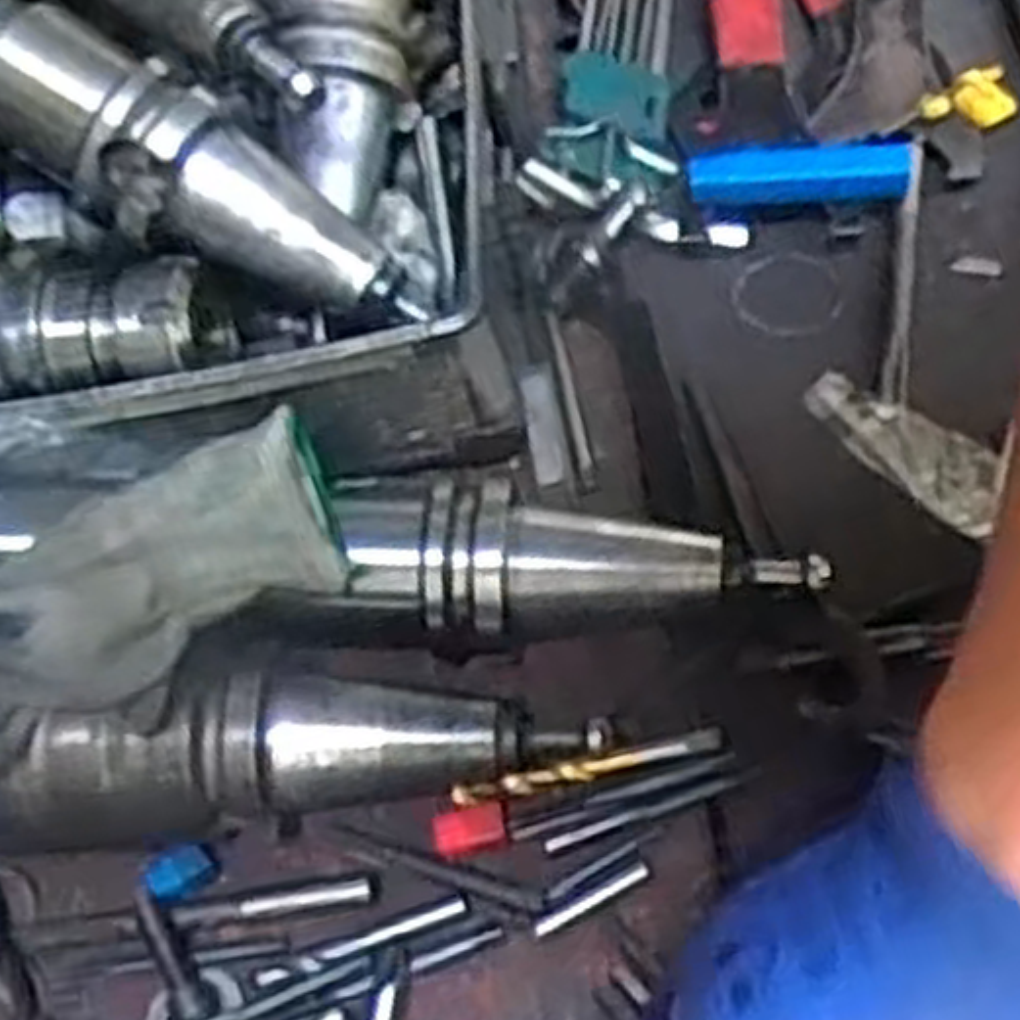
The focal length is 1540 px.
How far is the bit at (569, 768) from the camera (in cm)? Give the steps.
Endpoints: (450, 800), (722, 739)
Physical size ≈ 8.9 cm
Apparent size = √((722 − 450)² + (800 − 739)²) = 279 px
Depth = focal length × physical size / apparent size = 1540 × 8.9 / 279 = 49.1 cm
